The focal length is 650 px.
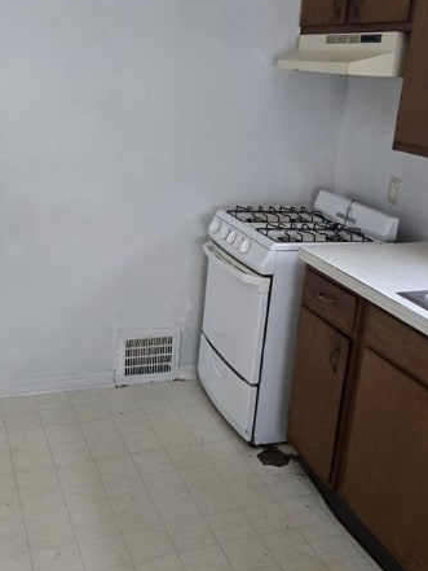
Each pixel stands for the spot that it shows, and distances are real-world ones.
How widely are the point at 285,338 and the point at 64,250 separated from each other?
110 cm

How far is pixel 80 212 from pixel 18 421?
3.18 ft

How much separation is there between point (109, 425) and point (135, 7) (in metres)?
1.82

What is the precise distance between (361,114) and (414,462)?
5.91 ft

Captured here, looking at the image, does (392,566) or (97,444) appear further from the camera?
(97,444)

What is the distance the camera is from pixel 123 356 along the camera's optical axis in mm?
3230

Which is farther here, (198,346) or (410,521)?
(198,346)

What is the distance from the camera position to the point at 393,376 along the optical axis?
6.53ft

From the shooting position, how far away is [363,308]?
6.97 feet

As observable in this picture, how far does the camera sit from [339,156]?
3303 millimetres

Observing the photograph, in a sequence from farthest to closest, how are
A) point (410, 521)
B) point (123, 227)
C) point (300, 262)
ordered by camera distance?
point (123, 227)
point (300, 262)
point (410, 521)

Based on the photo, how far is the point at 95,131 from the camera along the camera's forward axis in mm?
2888

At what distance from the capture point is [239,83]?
306 cm

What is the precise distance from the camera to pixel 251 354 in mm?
2675

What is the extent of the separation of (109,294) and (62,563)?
1343 millimetres

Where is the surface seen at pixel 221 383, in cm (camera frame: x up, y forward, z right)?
(-45, 296, 4)

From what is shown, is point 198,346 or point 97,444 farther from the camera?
point 198,346

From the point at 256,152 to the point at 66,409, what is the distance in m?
1.52

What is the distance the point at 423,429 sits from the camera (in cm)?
188

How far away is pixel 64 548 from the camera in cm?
216

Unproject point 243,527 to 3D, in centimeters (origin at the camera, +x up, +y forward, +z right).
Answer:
(-87, 231, 11)

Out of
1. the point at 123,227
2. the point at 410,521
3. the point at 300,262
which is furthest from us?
the point at 123,227

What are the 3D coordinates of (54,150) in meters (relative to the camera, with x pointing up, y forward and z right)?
(0.58, 2.85, -0.69)
